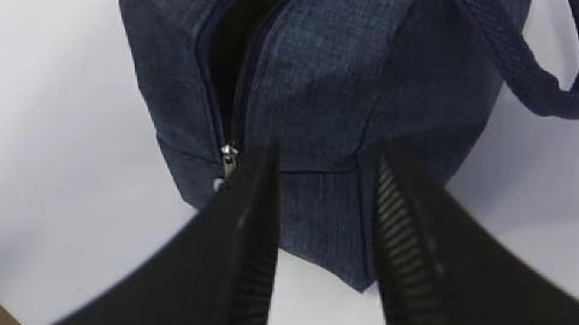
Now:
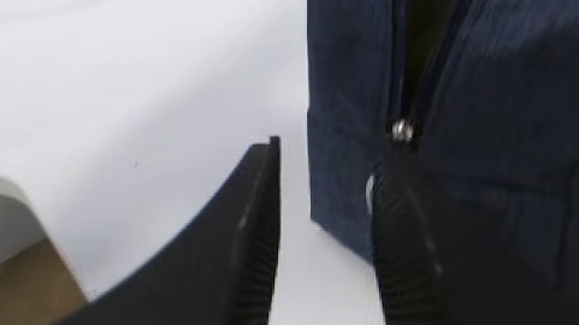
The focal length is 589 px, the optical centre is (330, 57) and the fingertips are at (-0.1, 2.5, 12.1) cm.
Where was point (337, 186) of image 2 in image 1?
[194, 185]
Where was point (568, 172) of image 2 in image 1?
[352, 157]
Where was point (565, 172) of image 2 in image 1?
[350, 158]
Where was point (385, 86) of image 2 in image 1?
[209, 123]
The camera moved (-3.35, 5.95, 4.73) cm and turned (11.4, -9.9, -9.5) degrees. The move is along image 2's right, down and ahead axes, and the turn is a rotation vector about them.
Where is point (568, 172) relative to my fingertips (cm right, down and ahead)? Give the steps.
Match in image 1: (352, 157)
Lens distortion: small
Without the rotation = (352, 157) rotated by (-11.4, 9.9, 9.5) degrees = (431, 298)
Disparity in x = 431 - 568 = -137 px
Pixels from centre = 431 - 330 = 101 px
Depth = (focal length * move right - pixels from centre * move ahead) / disparity = (589 * (-3.35) - 101 * 4.73) / (-137) = (-1973.15 - 477.73) / (-137) = -2450.88 / (-137) = 17.9 cm
Right of the camera = (x - centre x) * depth / focal length = (568 - 330) * 17.9 / 589 = 7.2 cm
Down from the camera = (y - centre y) * depth / focal length = (172 - 57) * 17.9 / 589 = 3.5 cm
From the fingertips = (right, down, depth) - fingertips = (7.2, 3.5, 17.9) - (-0.1, 2.5, 12.1) = (7.3, 1.0, 5.8) cm
Would the fingertips close on that exact spot? no
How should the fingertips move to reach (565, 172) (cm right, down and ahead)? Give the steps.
Match in image 1: (350, 158)
Lens distortion: small
Without the rotation = (350, 158) rotated by (-11.4, 9.9, 9.5) degrees = (429, 299)
Disparity in x = 429 - 565 = -136 px
Pixels from centre = 429 - 330 = 99 px
Depth = (focal length * move right - pixels from centre * move ahead) / disparity = (589 * (-3.35) - 99 * 4.73) / (-136) = (-1973.15 - 468.27) / (-136) = -2441.42 / (-136) = 18.0 cm
Right of the camera = (x - centre x) * depth / focal length = (565 - 330) * 18.0 / 589 = 7.2 cm
Down from the camera = (y - centre y) * depth / focal length = (172 - 57) * 18.0 / 589 = 3.5 cm
From the fingertips = (right, down, depth) - fingertips = (7.2, 3.5, 18.0) - (-0.1, 2.5, 12.1) = (7.3, 1.0, 5.9) cm
Would the fingertips close on that exact spot? no
